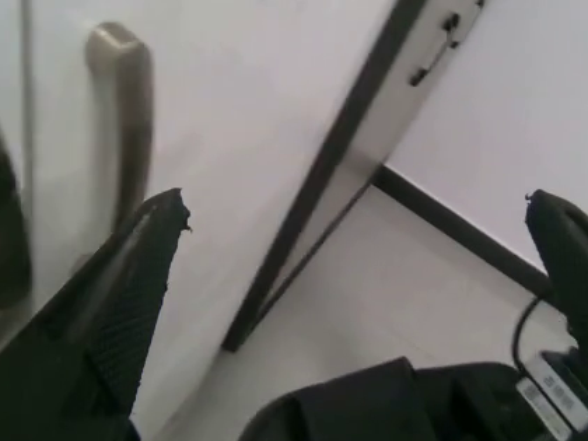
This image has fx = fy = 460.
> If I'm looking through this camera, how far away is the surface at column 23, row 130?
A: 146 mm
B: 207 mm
A: 146 mm
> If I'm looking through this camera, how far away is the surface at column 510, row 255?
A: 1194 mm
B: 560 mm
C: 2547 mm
A: 1194 mm
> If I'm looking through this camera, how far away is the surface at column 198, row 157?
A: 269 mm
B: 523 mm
A: 269 mm
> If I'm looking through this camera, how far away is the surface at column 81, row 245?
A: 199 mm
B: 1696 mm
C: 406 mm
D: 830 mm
A: 199 mm
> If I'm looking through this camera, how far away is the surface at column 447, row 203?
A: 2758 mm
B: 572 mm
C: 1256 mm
C: 1256 mm
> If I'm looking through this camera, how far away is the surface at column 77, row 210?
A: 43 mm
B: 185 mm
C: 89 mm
B: 185 mm
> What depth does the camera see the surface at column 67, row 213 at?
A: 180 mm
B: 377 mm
A: 180 mm
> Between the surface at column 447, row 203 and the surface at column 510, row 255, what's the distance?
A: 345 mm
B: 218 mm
B: 218 mm
